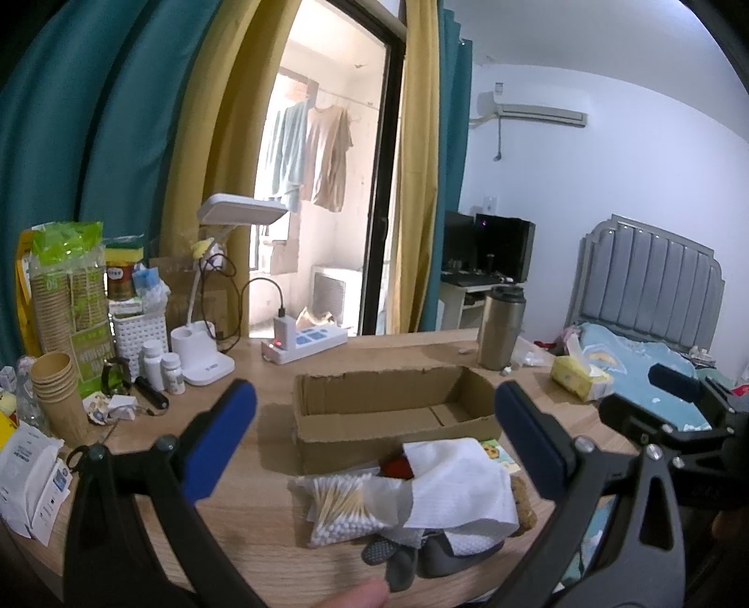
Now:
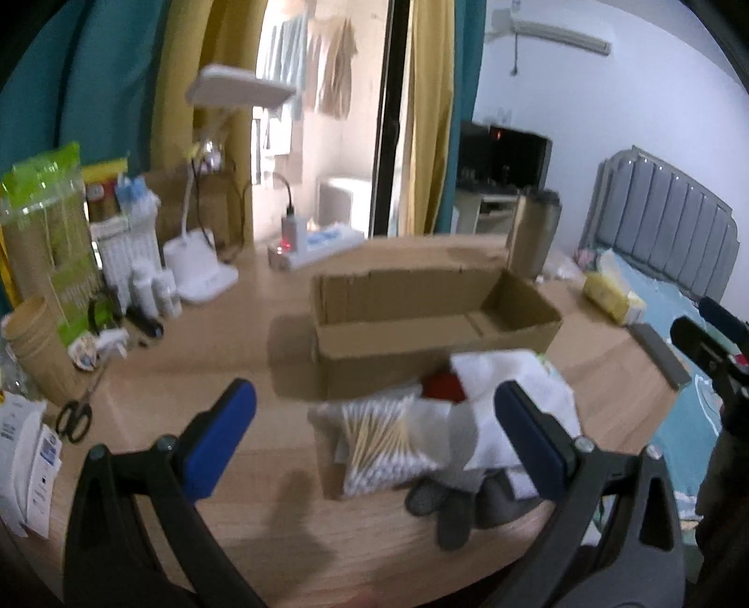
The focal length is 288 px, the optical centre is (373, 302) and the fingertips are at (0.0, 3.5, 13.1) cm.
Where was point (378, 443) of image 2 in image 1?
[339, 507]
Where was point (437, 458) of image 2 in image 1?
[385, 520]
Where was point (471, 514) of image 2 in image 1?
[415, 565]
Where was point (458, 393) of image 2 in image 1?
[408, 472]
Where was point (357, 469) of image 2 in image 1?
[322, 524]
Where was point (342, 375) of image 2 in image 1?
[316, 455]
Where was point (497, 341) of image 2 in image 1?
[447, 430]
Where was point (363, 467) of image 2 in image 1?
[326, 523]
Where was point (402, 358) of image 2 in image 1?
[366, 443]
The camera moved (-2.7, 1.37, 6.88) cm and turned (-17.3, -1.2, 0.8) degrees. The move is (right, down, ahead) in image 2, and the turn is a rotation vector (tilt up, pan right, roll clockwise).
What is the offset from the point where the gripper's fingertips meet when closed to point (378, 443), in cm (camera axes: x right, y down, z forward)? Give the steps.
Same point in image 1: (339, 507)
Lens distortion: too large to triangulate
Estimated depth ≈ 18.3 cm
Right of the camera ≈ 0.3 cm
Down from the camera ≈ 9.9 cm
From the fingertips = (right, down, depth) - fingertips = (0.3, 9.9, 18.3) - (0.0, 3.5, 13.1) = (0.3, 6.4, 5.2) cm
Between the fingers? no
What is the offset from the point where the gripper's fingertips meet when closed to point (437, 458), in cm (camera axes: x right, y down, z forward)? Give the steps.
Same point in image 1: (385, 520)
Lens distortion: too large to triangulate
Estimated depth ≈ 17.4 cm
Right of the camera ≈ 4.5 cm
Down from the camera ≈ 10.8 cm
From the fingertips = (right, down, depth) - fingertips = (4.5, 10.8, 17.4) - (0.0, 3.5, 13.1) = (4.5, 7.3, 4.3) cm
Between the fingers? no
